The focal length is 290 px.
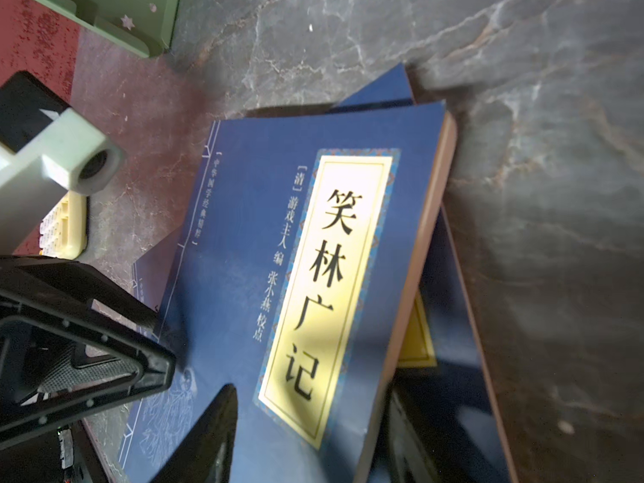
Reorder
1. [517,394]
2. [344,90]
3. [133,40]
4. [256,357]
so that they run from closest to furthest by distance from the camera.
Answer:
[517,394]
[256,357]
[344,90]
[133,40]

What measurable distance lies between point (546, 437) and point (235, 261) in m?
0.12

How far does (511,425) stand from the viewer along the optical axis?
91 mm

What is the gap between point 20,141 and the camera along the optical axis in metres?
0.12

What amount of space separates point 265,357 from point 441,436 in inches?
2.51

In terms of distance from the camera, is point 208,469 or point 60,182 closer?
point 208,469

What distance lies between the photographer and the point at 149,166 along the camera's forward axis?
257 millimetres

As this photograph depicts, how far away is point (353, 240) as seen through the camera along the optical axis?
9.8 centimetres

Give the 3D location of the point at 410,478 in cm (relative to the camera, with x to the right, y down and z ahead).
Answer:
(2.4, 6.0, 7.9)

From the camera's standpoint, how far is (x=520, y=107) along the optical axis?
0.10 metres

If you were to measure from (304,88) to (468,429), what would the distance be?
15.2cm

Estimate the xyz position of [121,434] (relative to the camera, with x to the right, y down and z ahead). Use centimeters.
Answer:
(-18.4, 16.4, 25.2)

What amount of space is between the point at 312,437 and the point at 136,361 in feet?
0.28

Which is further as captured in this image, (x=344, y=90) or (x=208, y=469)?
(x=344, y=90)

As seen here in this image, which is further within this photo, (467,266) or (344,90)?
(344,90)

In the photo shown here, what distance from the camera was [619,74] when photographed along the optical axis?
0.08m

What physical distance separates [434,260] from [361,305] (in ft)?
0.09

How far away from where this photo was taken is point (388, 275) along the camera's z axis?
8.8cm

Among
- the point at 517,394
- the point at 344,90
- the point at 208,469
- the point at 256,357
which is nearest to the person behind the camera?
the point at 208,469

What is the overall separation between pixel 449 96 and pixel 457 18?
0.094 ft

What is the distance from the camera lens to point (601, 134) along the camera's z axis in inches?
3.33

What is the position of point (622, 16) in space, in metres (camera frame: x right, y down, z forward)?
(0.085, -0.059, 0.086)

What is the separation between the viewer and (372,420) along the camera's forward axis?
0.283ft
